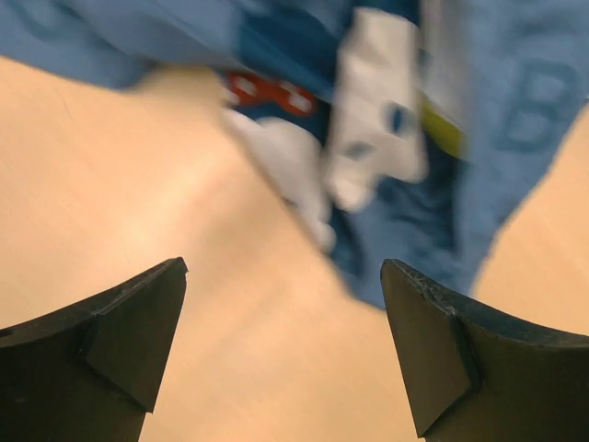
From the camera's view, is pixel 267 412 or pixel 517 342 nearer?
pixel 517 342

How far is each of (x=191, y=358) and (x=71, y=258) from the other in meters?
0.119

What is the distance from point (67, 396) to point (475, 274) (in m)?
0.300

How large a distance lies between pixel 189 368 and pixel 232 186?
149mm

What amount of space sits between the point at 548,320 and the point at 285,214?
10.32 inches

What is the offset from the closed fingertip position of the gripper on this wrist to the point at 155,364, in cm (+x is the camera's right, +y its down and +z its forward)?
(-4.1, 2.9, -3.2)

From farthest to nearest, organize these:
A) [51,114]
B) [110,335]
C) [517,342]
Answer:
[51,114] > [110,335] > [517,342]

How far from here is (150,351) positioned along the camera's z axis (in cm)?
11.4

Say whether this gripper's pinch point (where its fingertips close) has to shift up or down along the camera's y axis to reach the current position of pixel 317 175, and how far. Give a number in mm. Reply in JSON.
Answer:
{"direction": "up", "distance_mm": 54}

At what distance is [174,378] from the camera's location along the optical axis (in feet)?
0.935

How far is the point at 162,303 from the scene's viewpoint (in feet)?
0.406

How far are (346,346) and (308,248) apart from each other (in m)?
0.091

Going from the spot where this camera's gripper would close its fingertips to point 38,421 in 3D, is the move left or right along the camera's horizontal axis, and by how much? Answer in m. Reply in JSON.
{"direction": "left", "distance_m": 0.043}

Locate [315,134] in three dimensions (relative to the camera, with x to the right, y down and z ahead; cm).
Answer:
(1.3, -6.7, 26.4)

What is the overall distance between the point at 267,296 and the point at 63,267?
15.3 cm

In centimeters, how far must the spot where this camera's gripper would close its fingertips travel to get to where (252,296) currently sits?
14.6

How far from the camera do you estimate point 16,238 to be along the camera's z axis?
0.257 metres

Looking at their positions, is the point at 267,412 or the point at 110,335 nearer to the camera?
the point at 110,335

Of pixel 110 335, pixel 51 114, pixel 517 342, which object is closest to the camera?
pixel 517 342

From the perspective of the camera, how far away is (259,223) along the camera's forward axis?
0.281 meters

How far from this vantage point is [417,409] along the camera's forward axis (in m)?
0.108

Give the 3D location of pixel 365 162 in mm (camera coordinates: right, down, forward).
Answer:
(49, -46, 259)

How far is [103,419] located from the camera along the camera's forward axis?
3.43 inches

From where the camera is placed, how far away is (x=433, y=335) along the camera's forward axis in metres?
0.094

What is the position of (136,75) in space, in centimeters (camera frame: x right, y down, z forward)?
(-11.5, -10.8, 25.6)

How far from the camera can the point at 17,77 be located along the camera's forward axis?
0.247 meters

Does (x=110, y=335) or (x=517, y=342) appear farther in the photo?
(x=110, y=335)
